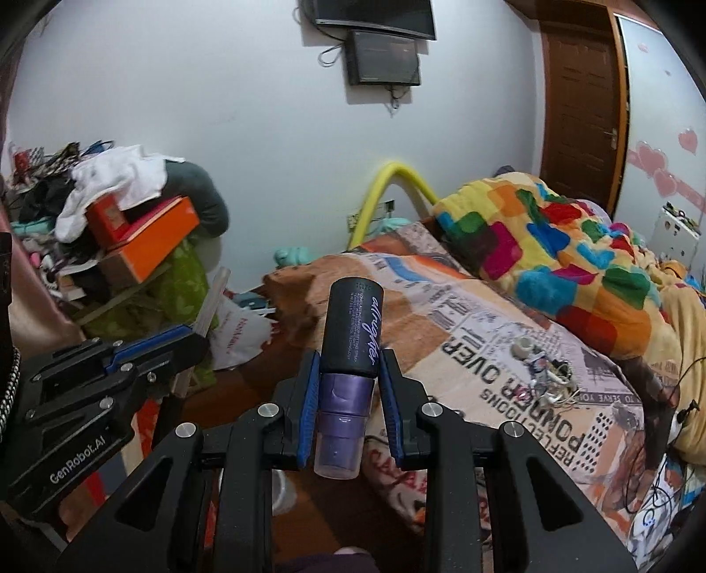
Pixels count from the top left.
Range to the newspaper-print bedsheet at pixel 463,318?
51.1 cm.

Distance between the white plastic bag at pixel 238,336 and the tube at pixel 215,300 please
Around 92.5 cm.

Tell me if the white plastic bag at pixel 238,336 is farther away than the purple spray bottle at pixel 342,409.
yes

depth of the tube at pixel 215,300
It's about 16.1 cm away.

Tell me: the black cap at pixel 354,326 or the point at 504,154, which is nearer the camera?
The black cap at pixel 354,326 is the nearer one.

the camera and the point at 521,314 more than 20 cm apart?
yes

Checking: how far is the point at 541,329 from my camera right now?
Roughly 44.6 cm from the viewpoint.

